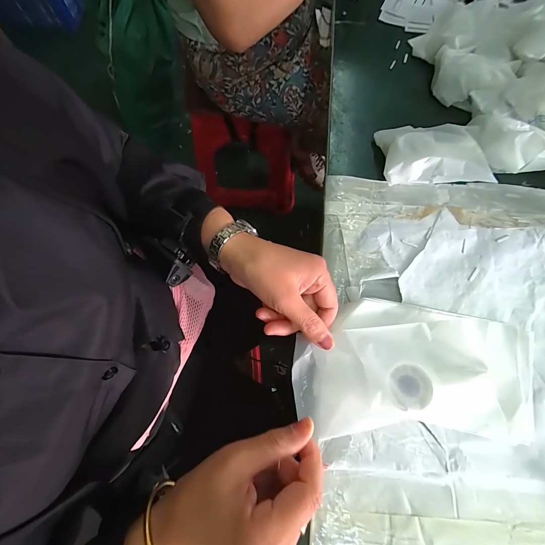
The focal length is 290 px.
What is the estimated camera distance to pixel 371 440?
286 mm

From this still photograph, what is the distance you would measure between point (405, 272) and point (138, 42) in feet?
3.502

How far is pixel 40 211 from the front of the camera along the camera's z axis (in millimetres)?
165

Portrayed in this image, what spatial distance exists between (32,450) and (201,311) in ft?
0.741

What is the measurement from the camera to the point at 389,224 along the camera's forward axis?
36.1 cm

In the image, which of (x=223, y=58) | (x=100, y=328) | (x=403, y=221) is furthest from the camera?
(x=223, y=58)

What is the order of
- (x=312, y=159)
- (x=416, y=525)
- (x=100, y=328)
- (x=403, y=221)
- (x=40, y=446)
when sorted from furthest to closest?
(x=312, y=159) > (x=403, y=221) > (x=416, y=525) > (x=100, y=328) > (x=40, y=446)

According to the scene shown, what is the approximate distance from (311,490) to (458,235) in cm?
32.6

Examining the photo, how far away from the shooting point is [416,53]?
454mm

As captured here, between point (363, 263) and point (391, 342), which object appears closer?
point (391, 342)

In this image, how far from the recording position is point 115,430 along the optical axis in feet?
0.849

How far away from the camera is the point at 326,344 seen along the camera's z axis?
0.273 m

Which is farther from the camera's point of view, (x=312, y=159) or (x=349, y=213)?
(x=312, y=159)

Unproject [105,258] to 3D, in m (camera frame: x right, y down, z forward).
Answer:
(-0.120, -0.010, 0.205)

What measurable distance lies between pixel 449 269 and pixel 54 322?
1.264 ft

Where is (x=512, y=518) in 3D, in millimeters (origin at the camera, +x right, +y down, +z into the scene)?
(226, 231, 269)

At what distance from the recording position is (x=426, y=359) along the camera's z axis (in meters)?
0.283

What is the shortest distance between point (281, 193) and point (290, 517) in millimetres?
1163

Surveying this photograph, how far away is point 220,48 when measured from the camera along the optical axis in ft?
1.966

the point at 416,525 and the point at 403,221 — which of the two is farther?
the point at 403,221

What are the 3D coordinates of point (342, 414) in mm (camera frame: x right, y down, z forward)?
(66, 134, 269)

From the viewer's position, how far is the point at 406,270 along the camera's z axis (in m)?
0.337

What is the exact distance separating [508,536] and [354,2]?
76.6 cm
